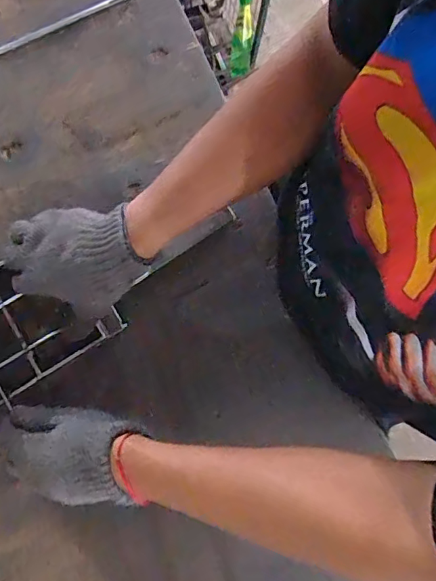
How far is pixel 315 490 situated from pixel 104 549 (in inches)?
11.22

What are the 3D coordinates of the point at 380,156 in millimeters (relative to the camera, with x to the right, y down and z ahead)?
(98, -82, 294)

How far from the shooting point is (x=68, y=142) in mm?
583

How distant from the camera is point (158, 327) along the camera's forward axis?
54.3 centimetres

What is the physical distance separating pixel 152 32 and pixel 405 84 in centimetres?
47.5

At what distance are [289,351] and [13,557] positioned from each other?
36.3cm

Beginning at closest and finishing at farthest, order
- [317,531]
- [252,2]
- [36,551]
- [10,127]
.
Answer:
[317,531]
[36,551]
[10,127]
[252,2]

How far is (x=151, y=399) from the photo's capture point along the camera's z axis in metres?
0.527

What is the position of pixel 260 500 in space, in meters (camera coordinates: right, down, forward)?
(0.032, 0.160, 0.388)

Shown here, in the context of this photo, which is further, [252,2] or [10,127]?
[252,2]

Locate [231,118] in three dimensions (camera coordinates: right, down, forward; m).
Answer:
(0.011, -0.148, 0.404)

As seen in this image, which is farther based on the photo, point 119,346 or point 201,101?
point 201,101

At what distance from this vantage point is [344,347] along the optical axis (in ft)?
1.225

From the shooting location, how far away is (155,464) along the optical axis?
0.419 metres

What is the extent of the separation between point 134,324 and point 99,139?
24.0 centimetres

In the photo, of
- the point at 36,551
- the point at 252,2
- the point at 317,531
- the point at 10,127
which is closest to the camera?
the point at 317,531

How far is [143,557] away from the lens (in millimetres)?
540

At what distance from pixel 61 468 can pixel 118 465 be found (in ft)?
0.189

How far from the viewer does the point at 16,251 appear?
477 mm

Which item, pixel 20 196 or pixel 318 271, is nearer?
pixel 318 271

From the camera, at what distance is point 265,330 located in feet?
1.820

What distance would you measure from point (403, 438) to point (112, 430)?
0.868 ft

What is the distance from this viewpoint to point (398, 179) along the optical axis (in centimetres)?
28.5
